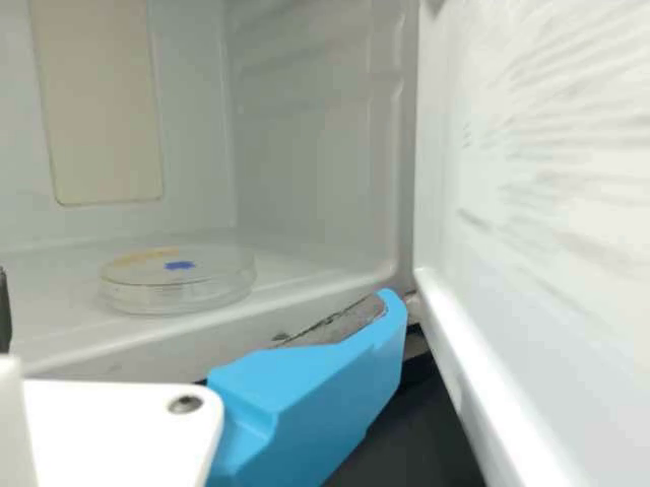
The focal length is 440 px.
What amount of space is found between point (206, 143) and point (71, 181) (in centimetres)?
14.5

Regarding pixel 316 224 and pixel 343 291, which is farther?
pixel 316 224

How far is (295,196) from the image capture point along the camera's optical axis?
425 millimetres

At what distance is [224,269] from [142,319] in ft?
0.380

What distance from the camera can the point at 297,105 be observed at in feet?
1.329

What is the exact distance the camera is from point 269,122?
44.6cm

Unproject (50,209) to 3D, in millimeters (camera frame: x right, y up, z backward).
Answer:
(-275, 33, -442)

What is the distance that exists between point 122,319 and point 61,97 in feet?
0.967

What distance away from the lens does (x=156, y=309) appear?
0.884ft

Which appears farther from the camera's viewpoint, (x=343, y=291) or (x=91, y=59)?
(x=91, y=59)

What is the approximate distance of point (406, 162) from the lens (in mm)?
310

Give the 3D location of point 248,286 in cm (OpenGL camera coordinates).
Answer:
(-5.8, -3.1, -31.7)

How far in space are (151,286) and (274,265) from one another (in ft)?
0.334

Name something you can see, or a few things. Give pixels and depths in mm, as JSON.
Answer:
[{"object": "incubator", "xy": [306, 132], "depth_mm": 399}, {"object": "dish", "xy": [178, 285], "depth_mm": 320}]

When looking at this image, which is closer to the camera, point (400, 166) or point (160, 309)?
point (160, 309)

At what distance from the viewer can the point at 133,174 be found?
1.578 feet

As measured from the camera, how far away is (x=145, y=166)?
487 mm

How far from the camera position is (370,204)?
0.341 metres
